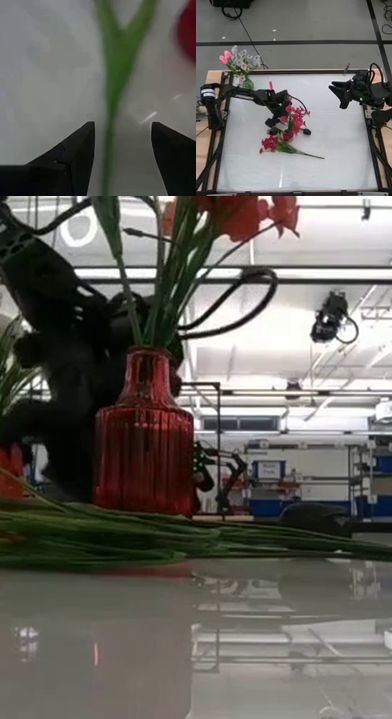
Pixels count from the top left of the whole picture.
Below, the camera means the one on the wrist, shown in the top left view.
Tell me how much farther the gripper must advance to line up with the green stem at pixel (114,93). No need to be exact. About 2 cm
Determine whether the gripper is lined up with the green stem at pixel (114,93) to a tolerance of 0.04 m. Yep
